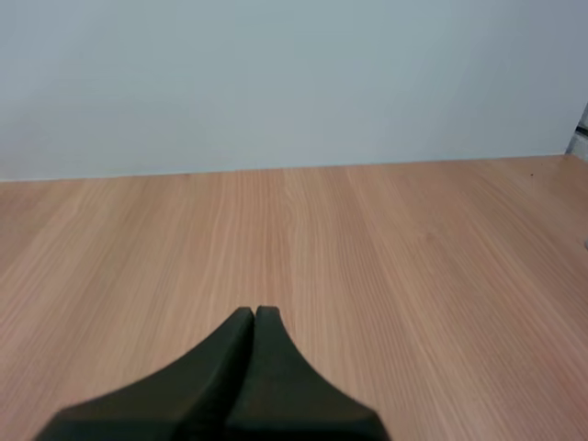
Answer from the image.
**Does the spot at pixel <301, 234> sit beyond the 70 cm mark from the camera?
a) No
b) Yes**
a

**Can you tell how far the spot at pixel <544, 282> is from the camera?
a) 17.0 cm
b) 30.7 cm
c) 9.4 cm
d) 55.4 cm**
b

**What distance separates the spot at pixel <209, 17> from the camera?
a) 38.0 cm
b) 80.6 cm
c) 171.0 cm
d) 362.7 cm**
a

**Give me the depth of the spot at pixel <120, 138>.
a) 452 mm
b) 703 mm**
a

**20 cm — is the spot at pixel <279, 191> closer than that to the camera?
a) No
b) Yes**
a

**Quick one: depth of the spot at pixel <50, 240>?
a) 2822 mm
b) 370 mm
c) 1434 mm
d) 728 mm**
b

